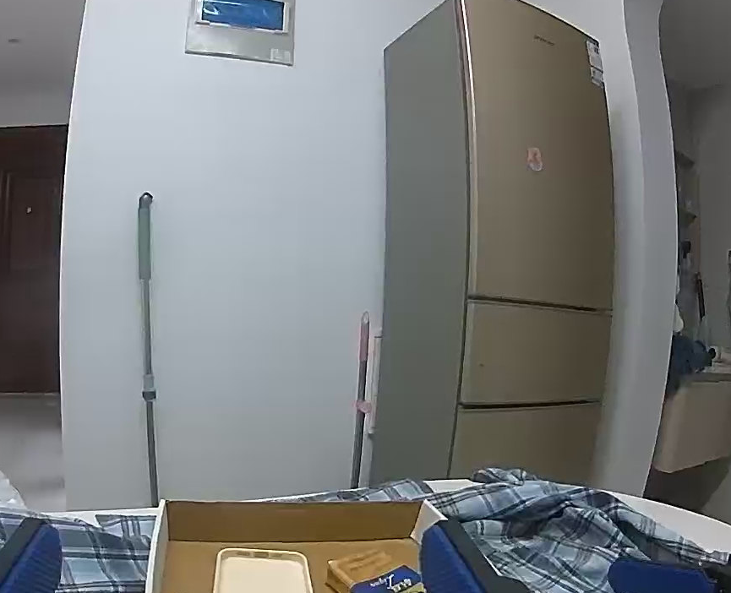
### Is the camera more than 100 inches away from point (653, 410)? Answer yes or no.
no

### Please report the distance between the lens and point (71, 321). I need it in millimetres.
1224 millimetres

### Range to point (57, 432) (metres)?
2.652 metres

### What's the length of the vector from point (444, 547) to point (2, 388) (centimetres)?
420.9 centimetres

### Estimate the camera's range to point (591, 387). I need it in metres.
1.351 metres

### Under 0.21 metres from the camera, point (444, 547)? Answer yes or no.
yes

